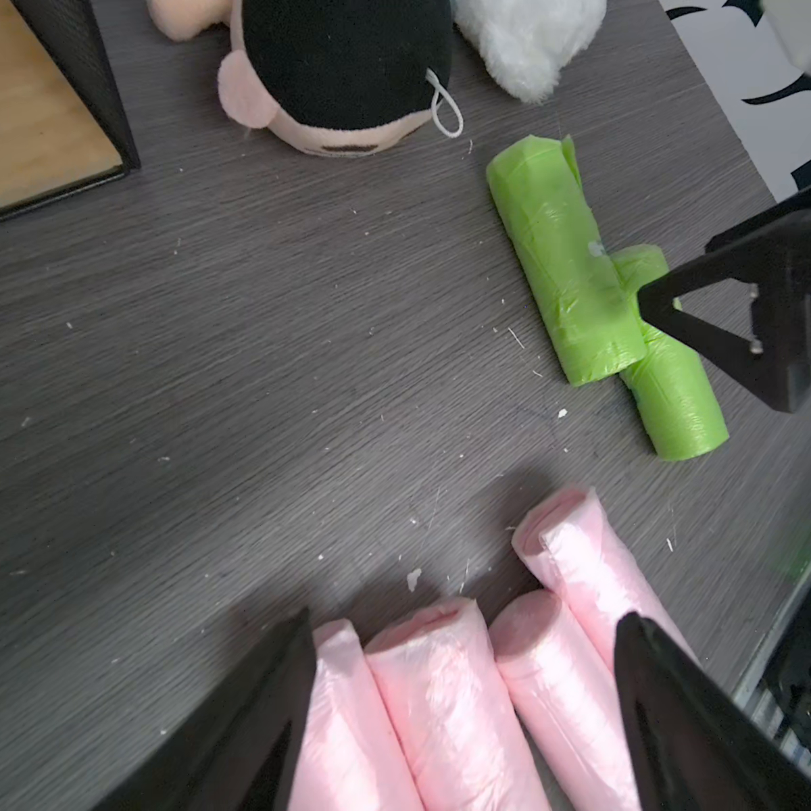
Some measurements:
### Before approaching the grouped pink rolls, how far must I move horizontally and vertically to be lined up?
You point straight at the grouped pink rolls after moving 0.3 centimeters left and 10.6 centimeters down.

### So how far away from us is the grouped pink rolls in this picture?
From the lens, the grouped pink rolls is about 18.9 centimeters away.

